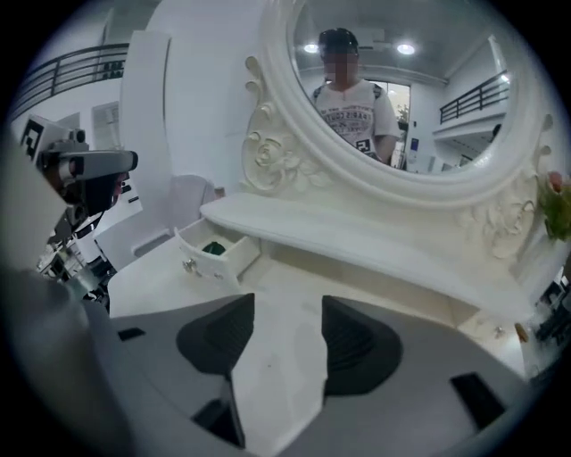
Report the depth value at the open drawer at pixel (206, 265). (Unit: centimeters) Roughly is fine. approximately 18 cm
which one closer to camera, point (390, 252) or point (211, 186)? point (390, 252)
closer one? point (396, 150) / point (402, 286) point (396, 150)
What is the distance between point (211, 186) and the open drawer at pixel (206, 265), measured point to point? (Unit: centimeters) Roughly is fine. approximately 41 cm
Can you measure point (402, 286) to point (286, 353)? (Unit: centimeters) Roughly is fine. approximately 23 cm
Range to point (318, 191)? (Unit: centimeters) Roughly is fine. approximately 25 cm
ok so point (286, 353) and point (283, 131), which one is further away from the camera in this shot point (283, 131)
